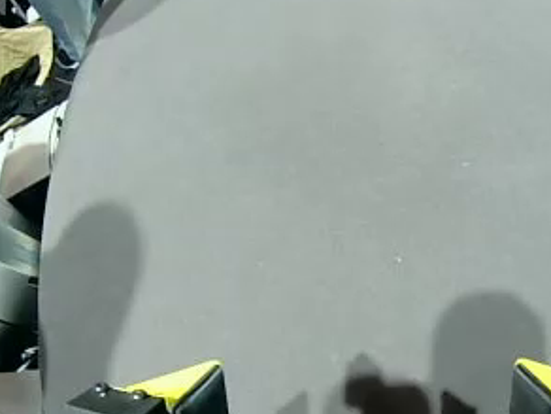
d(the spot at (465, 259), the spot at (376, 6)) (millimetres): 274
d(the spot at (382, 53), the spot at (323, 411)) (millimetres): 297
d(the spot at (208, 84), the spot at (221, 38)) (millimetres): 68
